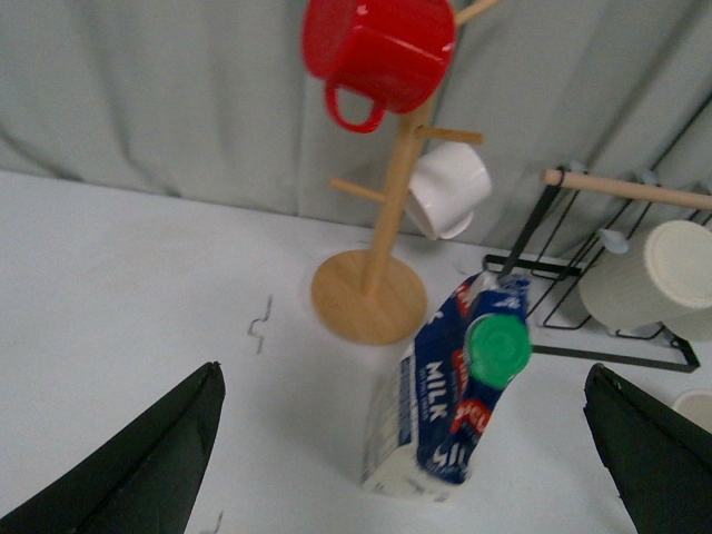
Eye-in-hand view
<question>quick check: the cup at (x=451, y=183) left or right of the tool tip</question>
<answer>right</answer>
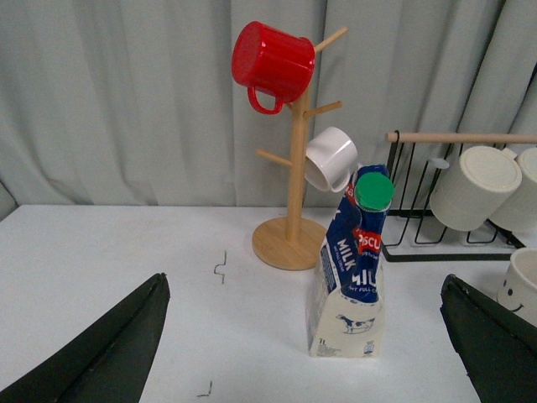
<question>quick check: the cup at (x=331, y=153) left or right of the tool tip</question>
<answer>right</answer>
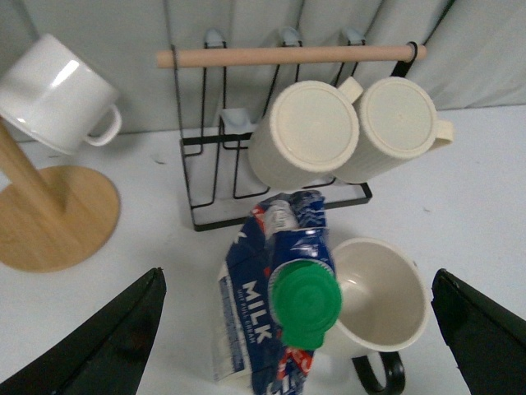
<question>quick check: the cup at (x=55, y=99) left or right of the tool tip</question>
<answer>left</answer>
